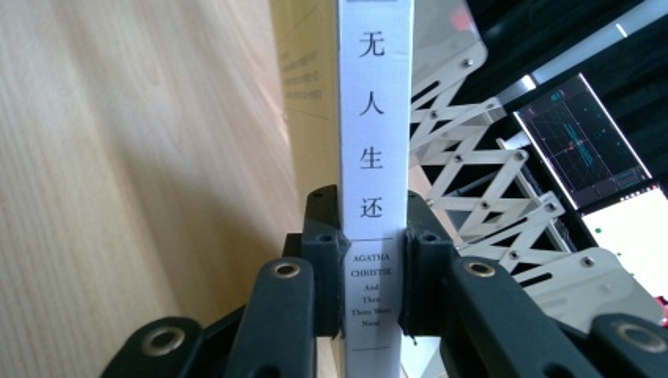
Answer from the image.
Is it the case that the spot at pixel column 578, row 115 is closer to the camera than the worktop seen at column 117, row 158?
no
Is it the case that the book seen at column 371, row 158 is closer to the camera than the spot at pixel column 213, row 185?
yes
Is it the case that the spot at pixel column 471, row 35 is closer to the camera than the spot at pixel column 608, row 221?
yes
